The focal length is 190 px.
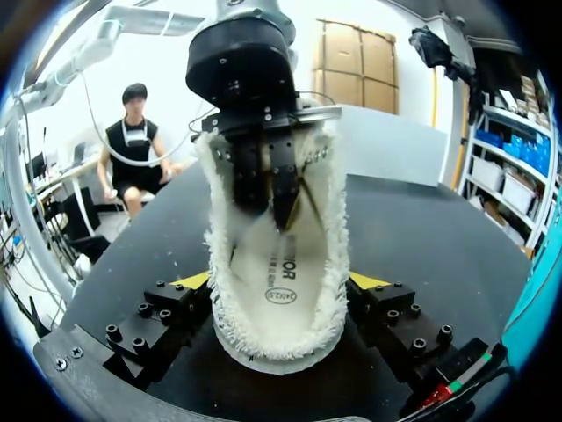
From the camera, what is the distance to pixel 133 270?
0.13 meters

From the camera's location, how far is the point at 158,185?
113.5 cm

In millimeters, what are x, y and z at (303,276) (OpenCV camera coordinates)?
(14, 40, 106)

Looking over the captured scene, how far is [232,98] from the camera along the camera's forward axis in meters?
0.12

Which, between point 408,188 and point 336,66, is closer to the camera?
point 408,188

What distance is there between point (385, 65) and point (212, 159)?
1851 mm

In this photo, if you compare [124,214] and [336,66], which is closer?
[336,66]

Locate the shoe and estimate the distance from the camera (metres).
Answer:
[332, 221], 0.091 metres

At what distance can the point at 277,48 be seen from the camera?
0.08 meters

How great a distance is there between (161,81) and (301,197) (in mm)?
1938

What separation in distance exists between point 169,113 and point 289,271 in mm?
1866

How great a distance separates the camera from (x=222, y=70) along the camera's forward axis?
8.6cm

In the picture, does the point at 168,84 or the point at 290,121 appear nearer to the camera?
the point at 290,121

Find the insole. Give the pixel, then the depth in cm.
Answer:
(282, 272), 10.8 cm

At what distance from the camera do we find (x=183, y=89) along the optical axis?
1.25 m

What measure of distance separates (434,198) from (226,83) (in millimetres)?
395

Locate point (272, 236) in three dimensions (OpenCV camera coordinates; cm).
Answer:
(-0.6, 2.0, 13.5)

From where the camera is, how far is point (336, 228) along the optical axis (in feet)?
0.29

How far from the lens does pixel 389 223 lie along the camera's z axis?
0.20 m
